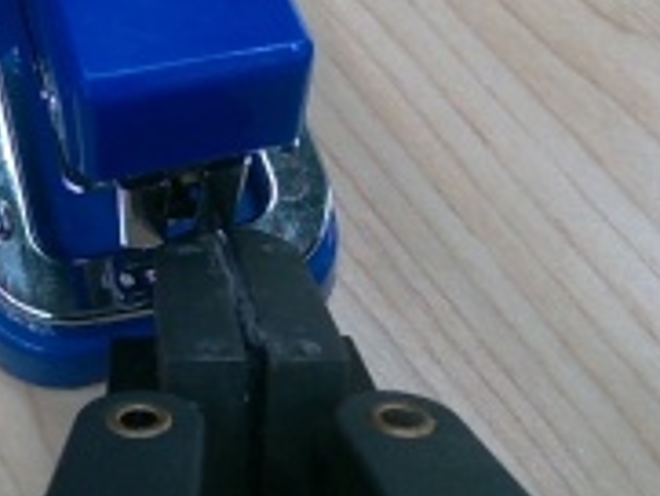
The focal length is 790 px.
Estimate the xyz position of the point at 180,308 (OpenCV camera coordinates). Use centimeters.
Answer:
(-1.6, 0.6, 8.1)

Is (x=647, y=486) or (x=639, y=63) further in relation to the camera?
(x=639, y=63)

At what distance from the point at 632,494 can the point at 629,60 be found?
0.083 metres

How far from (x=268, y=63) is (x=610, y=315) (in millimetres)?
89

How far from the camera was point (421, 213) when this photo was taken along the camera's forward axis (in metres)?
0.143

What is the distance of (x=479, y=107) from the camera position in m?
0.155

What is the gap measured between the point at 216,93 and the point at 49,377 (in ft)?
0.187

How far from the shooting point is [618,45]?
0.556 ft

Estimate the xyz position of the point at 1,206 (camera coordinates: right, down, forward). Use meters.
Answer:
(-0.047, -0.006, 0.107)

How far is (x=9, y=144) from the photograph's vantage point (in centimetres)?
11.1

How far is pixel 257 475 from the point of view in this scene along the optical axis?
78mm

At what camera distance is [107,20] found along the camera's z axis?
74 mm

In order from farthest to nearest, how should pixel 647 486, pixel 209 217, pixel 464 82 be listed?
pixel 464 82 > pixel 647 486 > pixel 209 217

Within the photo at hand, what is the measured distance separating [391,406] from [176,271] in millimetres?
28

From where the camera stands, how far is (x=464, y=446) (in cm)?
7.1

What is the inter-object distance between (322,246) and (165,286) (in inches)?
1.58

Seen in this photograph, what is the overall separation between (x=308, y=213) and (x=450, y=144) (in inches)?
1.70

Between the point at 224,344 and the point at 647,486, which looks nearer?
the point at 224,344

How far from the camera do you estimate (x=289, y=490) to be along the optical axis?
7.8 centimetres

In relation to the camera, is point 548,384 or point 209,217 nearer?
point 209,217

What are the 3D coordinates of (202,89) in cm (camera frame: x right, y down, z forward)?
(-1.2, -1.5, 7.4)

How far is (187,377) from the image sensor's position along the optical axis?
0.074 metres

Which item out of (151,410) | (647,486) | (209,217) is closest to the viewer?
(151,410)
